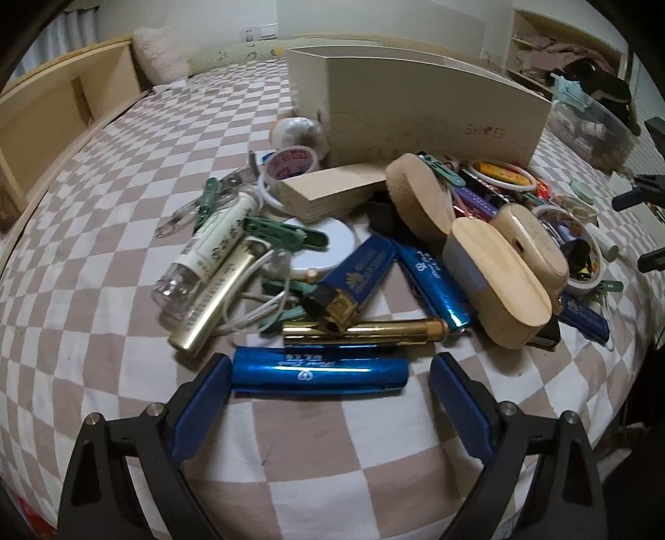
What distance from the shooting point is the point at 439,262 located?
152mm

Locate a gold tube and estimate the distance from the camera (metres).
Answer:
[366, 330], 0.115 metres

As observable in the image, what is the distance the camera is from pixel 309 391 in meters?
0.105

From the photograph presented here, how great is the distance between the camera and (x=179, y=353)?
11.5 cm

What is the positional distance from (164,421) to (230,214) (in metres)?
0.129

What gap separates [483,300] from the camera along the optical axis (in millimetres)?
119

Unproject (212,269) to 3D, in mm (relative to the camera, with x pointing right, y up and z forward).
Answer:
(-68, 9, 136)

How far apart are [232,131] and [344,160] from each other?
213mm

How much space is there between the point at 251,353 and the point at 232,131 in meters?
0.340

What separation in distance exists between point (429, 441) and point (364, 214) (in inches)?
6.22

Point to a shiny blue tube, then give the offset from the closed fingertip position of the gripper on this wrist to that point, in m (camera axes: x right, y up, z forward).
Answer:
[320,372], offset (-0.004, -0.003, -0.024)

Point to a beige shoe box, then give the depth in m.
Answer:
[416, 112], 0.182 m

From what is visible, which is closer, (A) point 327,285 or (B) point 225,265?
(A) point 327,285

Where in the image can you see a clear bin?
(590, 125)

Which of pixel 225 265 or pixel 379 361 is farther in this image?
pixel 225 265

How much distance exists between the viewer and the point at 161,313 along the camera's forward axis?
0.128 metres

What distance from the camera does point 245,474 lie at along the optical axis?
8.2 cm

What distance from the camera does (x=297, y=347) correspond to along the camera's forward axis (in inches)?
4.51

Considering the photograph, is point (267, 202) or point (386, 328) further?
point (267, 202)

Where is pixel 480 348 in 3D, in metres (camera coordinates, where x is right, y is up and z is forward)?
(0.086, -0.036, 0.125)

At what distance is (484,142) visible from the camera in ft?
0.719
